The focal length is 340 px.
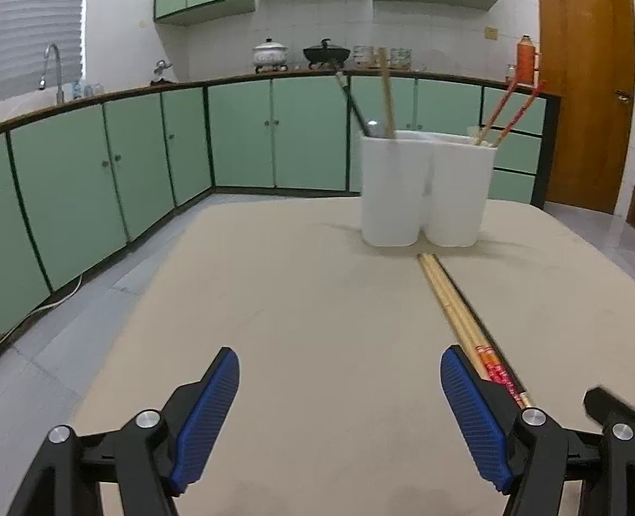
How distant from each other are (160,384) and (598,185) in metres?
2.863

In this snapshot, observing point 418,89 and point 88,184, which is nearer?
point 88,184

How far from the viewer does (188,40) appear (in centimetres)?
222.8

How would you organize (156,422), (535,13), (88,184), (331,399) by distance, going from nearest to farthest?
(156,422) → (331,399) → (88,184) → (535,13)

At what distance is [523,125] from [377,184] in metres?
1.664

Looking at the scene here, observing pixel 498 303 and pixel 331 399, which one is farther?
pixel 498 303

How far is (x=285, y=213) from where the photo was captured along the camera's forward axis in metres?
0.462

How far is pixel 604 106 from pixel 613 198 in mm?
738

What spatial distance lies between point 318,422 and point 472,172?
282mm

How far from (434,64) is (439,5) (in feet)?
1.479

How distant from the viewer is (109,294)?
3.846 ft

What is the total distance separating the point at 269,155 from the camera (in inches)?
78.56

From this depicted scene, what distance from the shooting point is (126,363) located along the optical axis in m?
0.218

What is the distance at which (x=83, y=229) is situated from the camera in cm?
118.7

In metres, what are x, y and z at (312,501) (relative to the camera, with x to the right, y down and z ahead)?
(-0.005, 0.121, 0.136)

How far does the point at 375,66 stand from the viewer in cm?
168.6

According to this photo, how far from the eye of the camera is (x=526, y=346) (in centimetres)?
22.1

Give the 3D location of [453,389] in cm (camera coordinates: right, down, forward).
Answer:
(4.5, 4.4, 9.9)

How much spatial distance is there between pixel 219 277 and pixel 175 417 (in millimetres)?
254

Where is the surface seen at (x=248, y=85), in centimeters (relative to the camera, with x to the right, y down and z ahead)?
(-42.8, -103.2, 180.7)

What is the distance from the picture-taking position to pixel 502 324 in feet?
0.805

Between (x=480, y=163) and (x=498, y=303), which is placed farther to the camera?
(x=480, y=163)

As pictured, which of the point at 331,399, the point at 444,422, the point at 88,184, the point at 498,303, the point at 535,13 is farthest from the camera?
the point at 535,13
